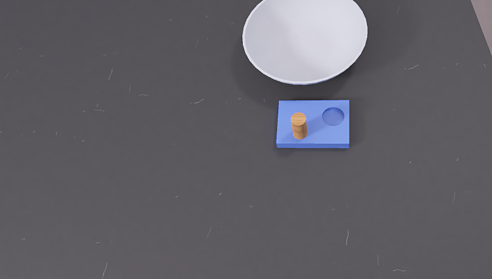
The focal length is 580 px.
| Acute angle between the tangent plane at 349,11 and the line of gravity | 34 deg |
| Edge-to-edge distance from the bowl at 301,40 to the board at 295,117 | 0.021 m |
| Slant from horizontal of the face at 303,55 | 0 deg |
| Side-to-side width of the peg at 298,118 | 0.019 m |
